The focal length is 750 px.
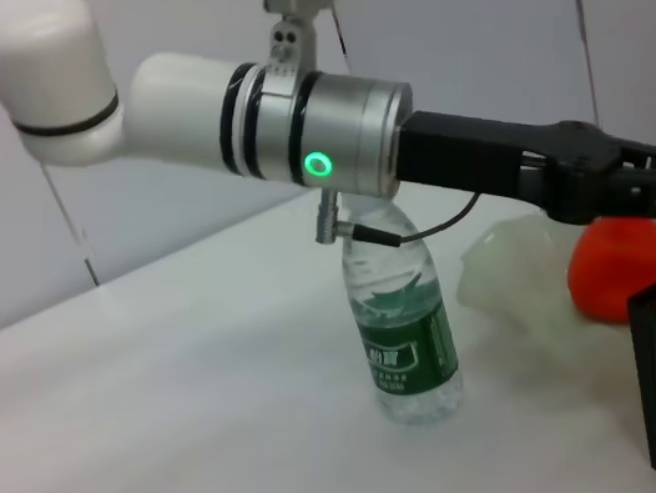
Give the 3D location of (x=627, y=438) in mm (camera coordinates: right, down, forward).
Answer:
(178, 114, 453)

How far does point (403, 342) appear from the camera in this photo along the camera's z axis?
0.485 meters

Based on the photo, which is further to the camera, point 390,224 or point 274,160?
point 390,224

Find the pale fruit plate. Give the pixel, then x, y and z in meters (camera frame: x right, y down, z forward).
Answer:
(523, 263), at (0.159, 0.014, 0.617)

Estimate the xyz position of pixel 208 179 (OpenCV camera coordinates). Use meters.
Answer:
(-0.151, -0.086, 0.957)

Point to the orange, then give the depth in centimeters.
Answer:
(621, 268), 53.6 centimeters

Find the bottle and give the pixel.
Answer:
(403, 337)

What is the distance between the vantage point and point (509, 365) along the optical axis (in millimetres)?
549

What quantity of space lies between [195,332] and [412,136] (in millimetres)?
406

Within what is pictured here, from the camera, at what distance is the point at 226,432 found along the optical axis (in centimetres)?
56.8

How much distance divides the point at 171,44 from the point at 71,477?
52.2 centimetres

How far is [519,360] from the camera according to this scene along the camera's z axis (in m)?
0.552

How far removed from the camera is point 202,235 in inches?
38.49

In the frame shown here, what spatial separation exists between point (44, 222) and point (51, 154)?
487 millimetres

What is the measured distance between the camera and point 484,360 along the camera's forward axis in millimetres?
562

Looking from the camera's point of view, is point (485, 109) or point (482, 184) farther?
point (485, 109)

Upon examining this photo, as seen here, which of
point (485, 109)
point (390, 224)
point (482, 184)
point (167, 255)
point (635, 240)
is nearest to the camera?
point (482, 184)

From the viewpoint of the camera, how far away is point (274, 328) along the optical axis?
2.285 feet

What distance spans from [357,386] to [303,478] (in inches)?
3.86

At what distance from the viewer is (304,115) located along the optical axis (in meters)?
0.397
